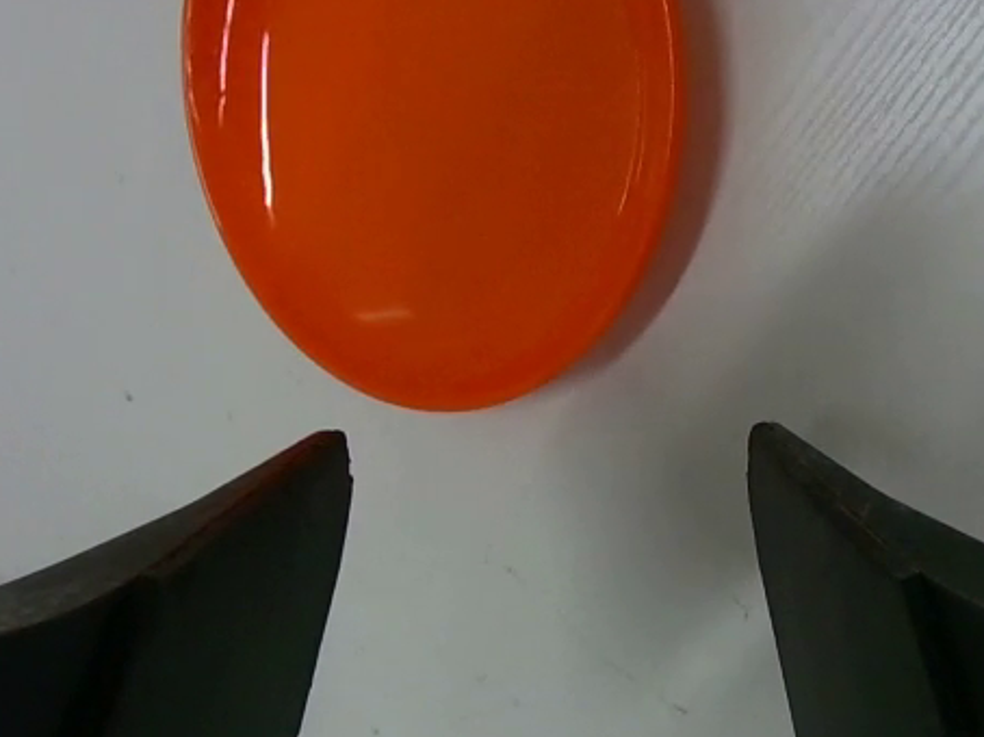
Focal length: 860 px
forward gap from fingertips along the gripper's pointing direction to the orange plate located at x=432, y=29: 101 mm
hand lateral shift for the orange plate: Left 28 mm
